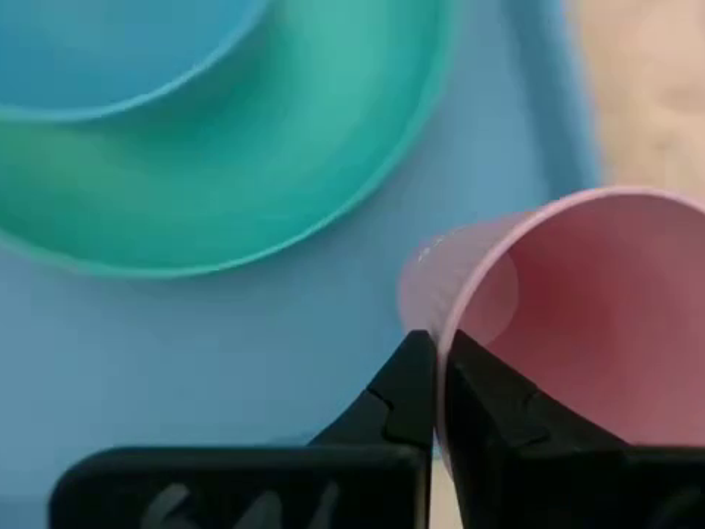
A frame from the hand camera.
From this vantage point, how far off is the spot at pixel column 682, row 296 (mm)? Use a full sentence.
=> Seen from the camera, the spot at pixel column 682, row 296 lies at a depth of 117 millimetres.
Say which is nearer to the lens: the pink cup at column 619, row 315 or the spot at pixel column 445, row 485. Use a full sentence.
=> Depth-wise, of the pink cup at column 619, row 315 and the spot at pixel column 445, row 485, the nearer is the pink cup at column 619, row 315.
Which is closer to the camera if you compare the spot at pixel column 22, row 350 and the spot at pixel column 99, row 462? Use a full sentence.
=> Comparing the spot at pixel column 22, row 350 with the spot at pixel column 99, row 462, the nearer to the camera is the spot at pixel column 99, row 462.
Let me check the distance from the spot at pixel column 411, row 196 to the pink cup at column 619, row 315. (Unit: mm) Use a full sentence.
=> The direct distance between the spot at pixel column 411, row 196 and the pink cup at column 619, row 315 works out to 122 millimetres.
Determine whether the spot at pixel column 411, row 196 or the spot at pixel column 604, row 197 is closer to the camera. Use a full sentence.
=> Looking at the spot at pixel column 411, row 196 and the spot at pixel column 604, row 197, what sits nearer the lens is the spot at pixel column 604, row 197.
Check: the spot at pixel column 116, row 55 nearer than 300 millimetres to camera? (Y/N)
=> Y
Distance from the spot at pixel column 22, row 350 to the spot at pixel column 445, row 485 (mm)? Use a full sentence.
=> In the real scene, the spot at pixel column 445, row 485 and the spot at pixel column 22, row 350 are separated by 206 millimetres, point to point.
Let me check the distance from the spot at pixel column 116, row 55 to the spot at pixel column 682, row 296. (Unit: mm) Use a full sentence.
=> distance from the spot at pixel column 116, row 55 to the spot at pixel column 682, row 296 is roughly 252 millimetres
